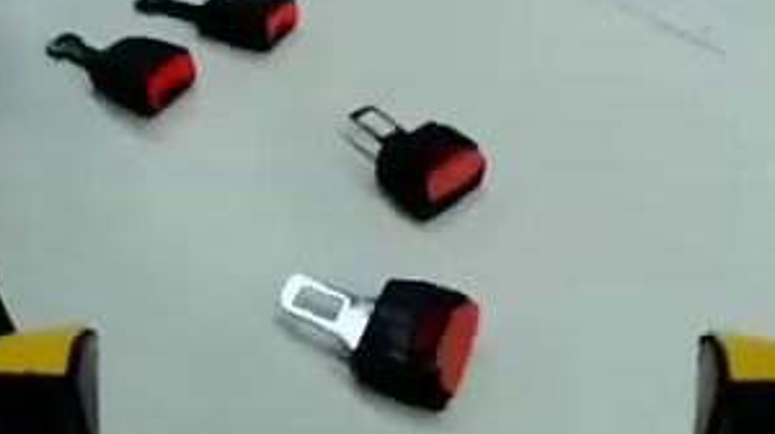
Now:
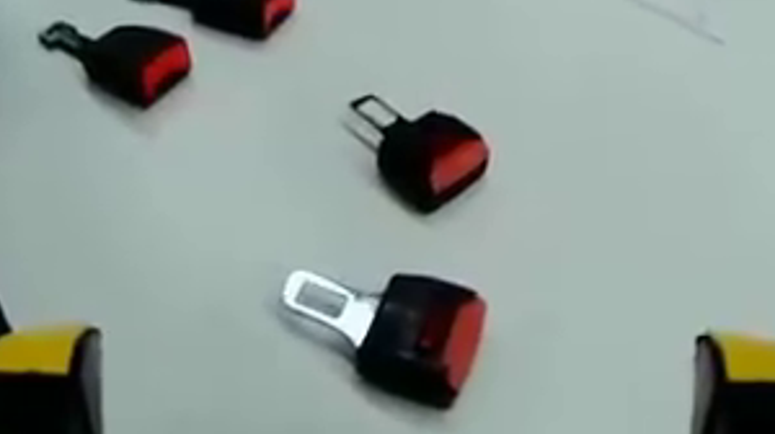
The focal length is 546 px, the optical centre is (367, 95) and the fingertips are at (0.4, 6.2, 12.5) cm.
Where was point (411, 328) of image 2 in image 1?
[404, 331]
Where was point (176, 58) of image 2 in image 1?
[181, 69]
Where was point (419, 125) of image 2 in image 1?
[417, 135]
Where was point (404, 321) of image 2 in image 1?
[397, 324]
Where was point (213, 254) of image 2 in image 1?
[216, 256]
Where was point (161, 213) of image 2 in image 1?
[166, 217]
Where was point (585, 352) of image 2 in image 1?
[584, 355]
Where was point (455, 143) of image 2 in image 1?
[452, 153]
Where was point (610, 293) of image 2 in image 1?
[610, 297]
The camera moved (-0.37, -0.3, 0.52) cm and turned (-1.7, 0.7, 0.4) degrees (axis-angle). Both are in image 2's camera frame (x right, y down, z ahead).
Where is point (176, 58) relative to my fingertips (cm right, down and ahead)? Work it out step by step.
In image 1: (181, 69)
Lens distortion: small
Without the rotation = (181, 69) rotated by (1.7, -0.7, -0.4) degrees = (173, 54)
Shift in y = 54 - 58 = -4 px, too small to triangulate
Estimated depth ≈ 34.4 cm
Right of the camera ≈ -12.6 cm
Down from the camera ≈ -2.5 cm
Offset = (right, down, depth) - fingertips = (-12.6, -2.5, 34.4) - (0.4, 6.2, 12.5) = (-13.0, -8.7, 21.9) cm
Would the fingertips close on that exact spot? no
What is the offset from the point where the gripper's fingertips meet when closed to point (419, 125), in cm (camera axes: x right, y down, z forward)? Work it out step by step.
In image 1: (417, 135)
Lens distortion: small
Without the rotation = (417, 135) rotated by (1.7, -0.7, -0.4) degrees = (410, 118)
Shift in x = 410 - 419 = -9 px, too small to triangulate
Estimated depth ≈ 30.3 cm
Right of the camera = (x - centre x) × depth / focal length = (419 - 367) × 30.3 / 546 = 2.9 cm
Down from the camera = (y - centre y) × depth / focal length = (125 - 95) × 30.3 / 546 = 1.7 cm
Offset = (right, down, depth) - fingertips = (2.9, 1.7, 30.3) - (0.4, 6.2, 12.5) = (2.5, -4.5, 17.8) cm
Would the fingertips close on that exact spot? no
